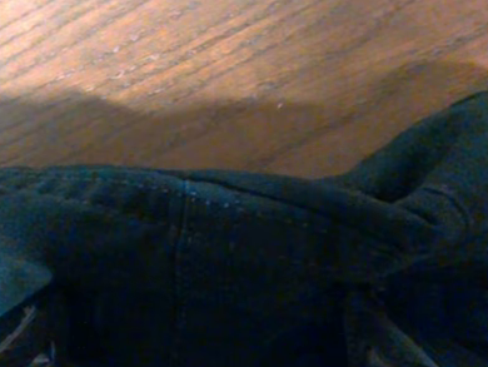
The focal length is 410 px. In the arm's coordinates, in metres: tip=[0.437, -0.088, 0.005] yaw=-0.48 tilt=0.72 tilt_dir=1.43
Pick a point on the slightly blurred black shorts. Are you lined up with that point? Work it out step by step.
Slightly blurred black shorts: at (243, 283)
Spot straight below the gripper: (210, 314)
Offset right in the image ≈ 0.008 m
Offset up in the image ≈ 0.008 m
Image right, in the arm's axes = (cos(yaw), sin(yaw)) = (cos(-0.48), sin(-0.48)) = (0.887, -0.462)
Image up, in the arm's axes = (-sin(yaw), cos(yaw)) = (0.462, 0.887)
Move = offset right · image right + offset up · image up = 0.008 · (0.887, -0.462) + 0.008 · (0.462, 0.887) = (0.011, 0.003) m
Goal = tip + move = (0.437, -0.088) + (0.011, 0.003) = (0.448, -0.085) m
Distance to move = √(0.011² + 0.003²) = 0.011 m
Lined up (within 0.02 m)? 0.011 < 0.02, so yes
